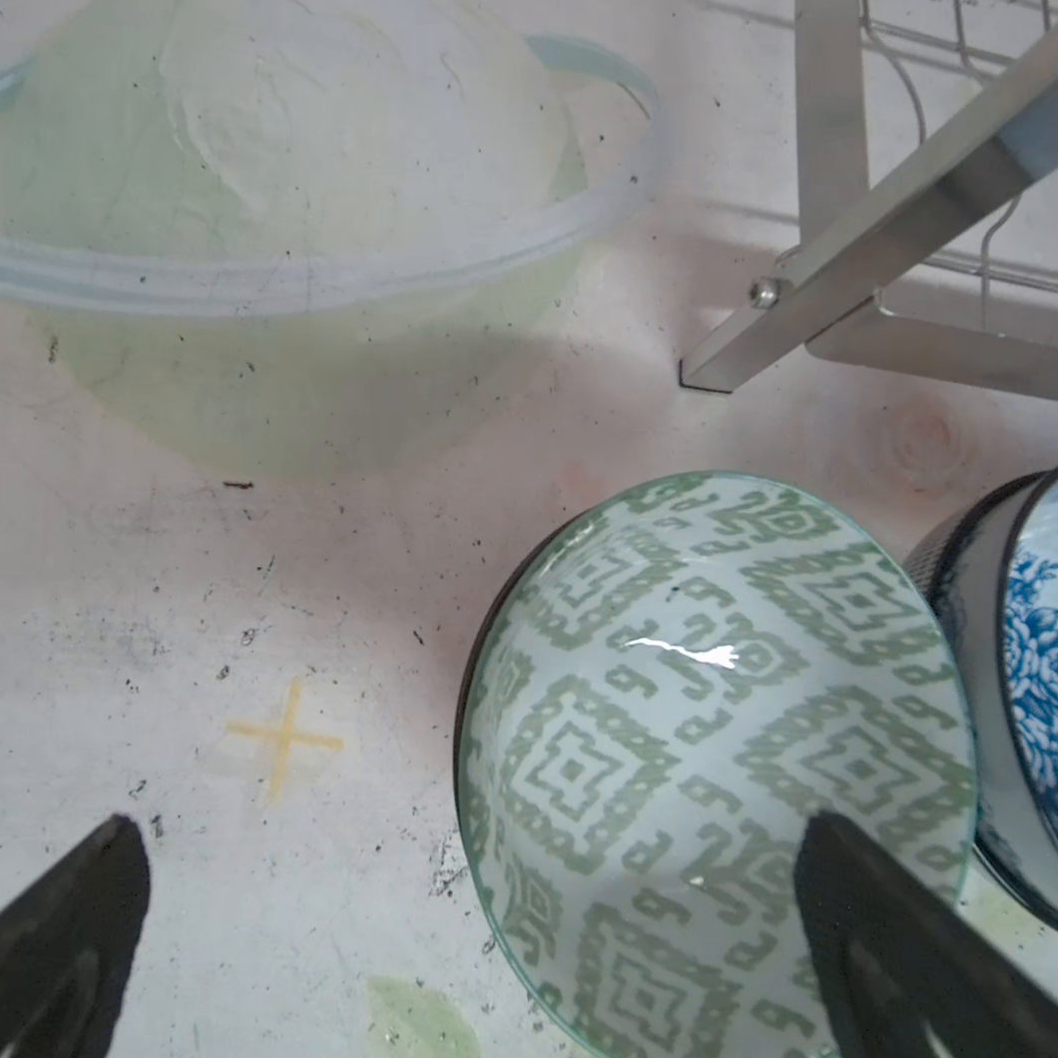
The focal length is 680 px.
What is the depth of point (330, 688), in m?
0.20
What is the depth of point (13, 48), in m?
0.23
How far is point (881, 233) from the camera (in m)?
0.15
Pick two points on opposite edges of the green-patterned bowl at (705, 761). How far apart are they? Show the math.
True size: about 12.1 cm
Edges: (536, 1002), (877, 545)
Apparent size = sqrt((877 - 536)^2 + (1002 - 545)^2) = 570 px
